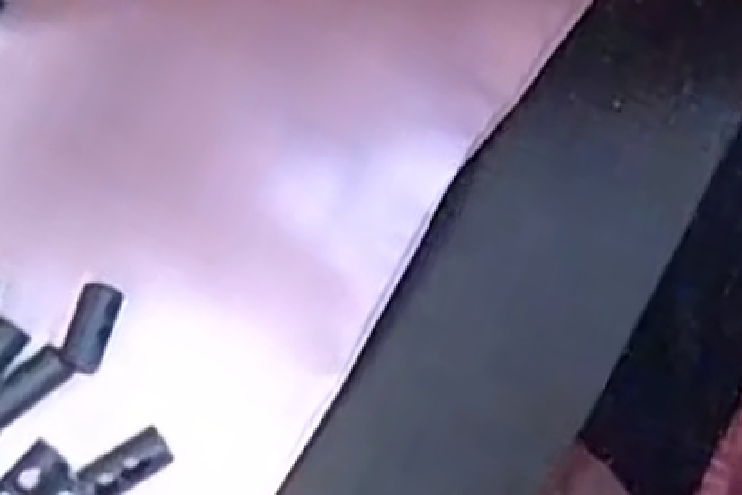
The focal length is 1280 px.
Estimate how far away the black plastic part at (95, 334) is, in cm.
27.9
